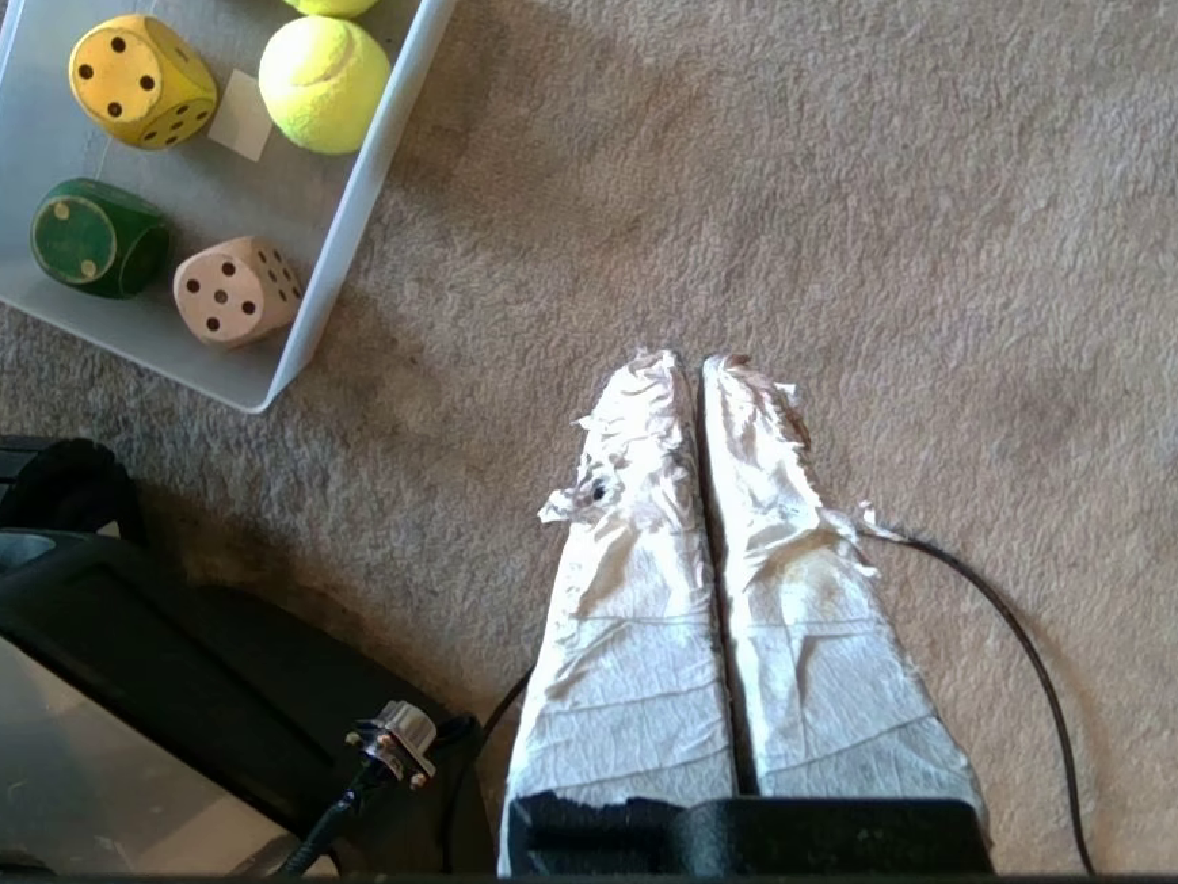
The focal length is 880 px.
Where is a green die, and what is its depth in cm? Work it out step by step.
Location: (98, 236)
Endpoints: (82, 290), (119, 188)
Size in the image = √((119 - 82)² + (290 - 188)²) = 109 px
Real size ≈ 5.8 cm
Distance from the camera = focal length · real size / size in the image = 880 · 5.8 / 109 = 46.8 cm
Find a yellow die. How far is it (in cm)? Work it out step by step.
Location: (140, 73)
Endpoints: (100, 124), (184, 41)
Size in the image = √((184 - 100)² + (124 - 41)²) = 118 px
Real size ≈ 6.1 cm
Distance from the camera = focal length · real size / size in the image = 880 · 6.1 / 118 = 45.5 cm
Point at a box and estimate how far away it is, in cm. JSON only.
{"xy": [296, 198], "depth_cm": 50.4}
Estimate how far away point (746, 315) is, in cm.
51.5
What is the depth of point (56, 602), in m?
0.316
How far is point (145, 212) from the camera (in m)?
0.475
